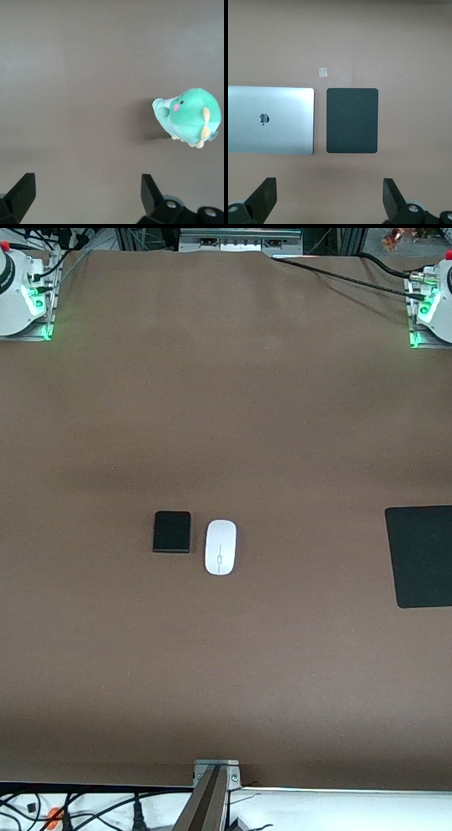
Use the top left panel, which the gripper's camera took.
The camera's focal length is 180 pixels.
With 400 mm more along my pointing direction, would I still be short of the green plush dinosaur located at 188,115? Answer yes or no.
No
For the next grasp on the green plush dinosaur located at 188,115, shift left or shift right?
Right
